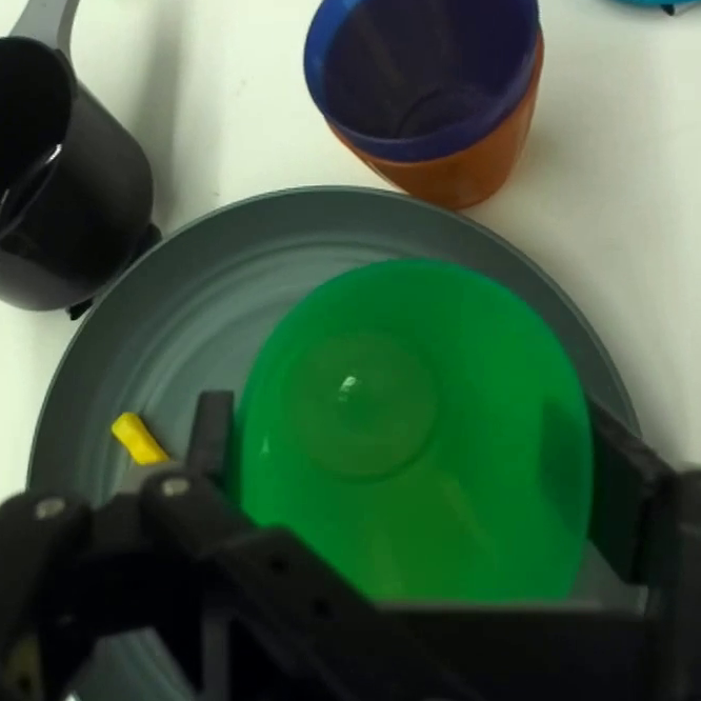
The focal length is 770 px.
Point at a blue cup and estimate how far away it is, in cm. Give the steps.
Pixel: (424, 25)
Opposite edges: (304, 55), (535, 55)
Span in the image = 535 − 304 = 231 px
True span ≈ 7.9 cm
Depth = focal length × true span ÷ span in the image = 770 × 7.9 ÷ 231 = 26.3 cm
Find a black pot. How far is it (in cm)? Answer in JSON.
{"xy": [13, 171], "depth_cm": 42.3}
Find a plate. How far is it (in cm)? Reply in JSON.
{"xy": [177, 328], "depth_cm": 36.2}
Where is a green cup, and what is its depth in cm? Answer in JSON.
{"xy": [415, 457], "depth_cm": 15.3}
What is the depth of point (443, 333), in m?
0.16
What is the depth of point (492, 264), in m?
0.30
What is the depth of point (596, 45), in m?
0.32
